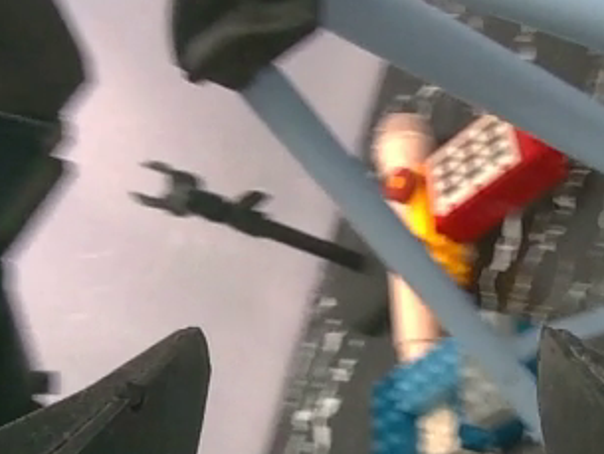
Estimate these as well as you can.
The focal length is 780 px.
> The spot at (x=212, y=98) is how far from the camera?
81.0 cm.
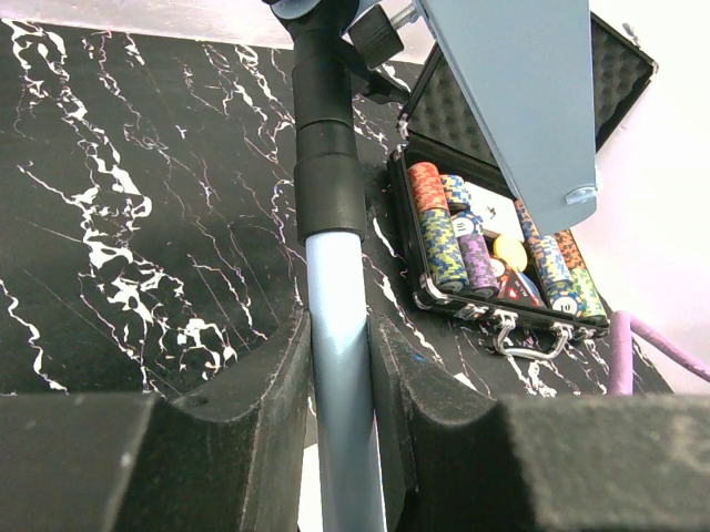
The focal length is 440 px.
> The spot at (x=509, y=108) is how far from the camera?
15.7 cm.
